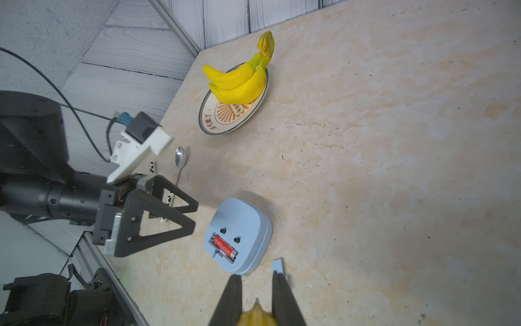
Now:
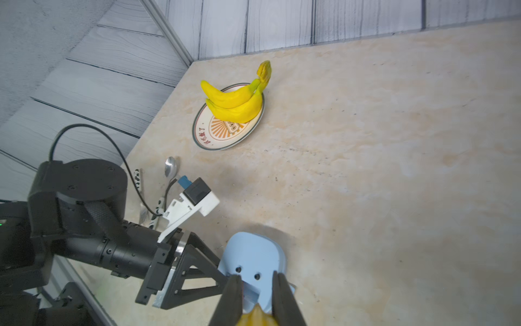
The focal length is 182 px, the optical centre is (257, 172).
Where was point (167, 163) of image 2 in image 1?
[177, 153]
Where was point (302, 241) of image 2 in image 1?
[310, 220]
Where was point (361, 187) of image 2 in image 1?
[378, 156]
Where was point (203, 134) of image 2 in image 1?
[209, 120]
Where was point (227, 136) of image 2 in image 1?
[233, 119]
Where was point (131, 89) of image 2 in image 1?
[143, 86]
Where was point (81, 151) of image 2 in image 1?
[103, 149]
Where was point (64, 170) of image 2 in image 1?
moved
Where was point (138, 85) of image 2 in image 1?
[149, 82]
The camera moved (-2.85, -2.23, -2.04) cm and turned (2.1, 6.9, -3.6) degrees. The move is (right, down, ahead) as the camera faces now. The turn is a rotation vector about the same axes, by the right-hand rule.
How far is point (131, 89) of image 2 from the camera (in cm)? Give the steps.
In image 1: (143, 86)
Lens distortion: small, but non-square pixels can throw off triangulation
Estimated depth ≈ 60.2 cm
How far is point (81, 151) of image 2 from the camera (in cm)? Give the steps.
In image 1: (103, 149)
Lens distortion: small
With the camera's turn undone = (103, 149) rotated by (-2.1, -6.9, 3.6) degrees = (64, 142)
Shift in x = 64 - 81 = -17 px
Pixels from centre = 64 - 257 = -193 px
Depth = (focal length · move right - pixels from centre · move ahead) / shift = (182 · (-2.85) - (-193) · (-2.04)) / (-17) = (-518.7 - 393.72) / (-17) = -912.42 / (-17) = 53.7 cm
